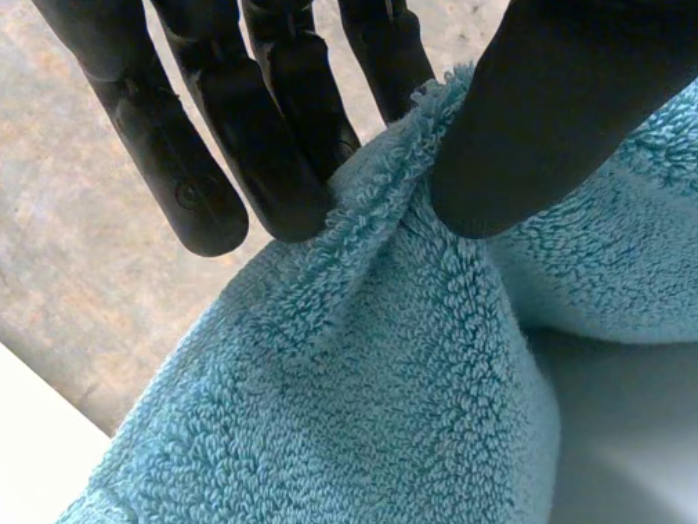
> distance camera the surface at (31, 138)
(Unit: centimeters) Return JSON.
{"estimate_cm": 61.0}
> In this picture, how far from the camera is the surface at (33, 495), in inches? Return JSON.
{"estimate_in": 19.7}
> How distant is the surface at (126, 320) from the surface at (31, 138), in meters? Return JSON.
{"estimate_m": 0.233}
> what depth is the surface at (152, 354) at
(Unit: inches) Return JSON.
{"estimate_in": 26.3}
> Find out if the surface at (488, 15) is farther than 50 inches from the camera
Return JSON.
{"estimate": false}
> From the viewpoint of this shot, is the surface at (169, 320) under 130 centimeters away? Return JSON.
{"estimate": true}
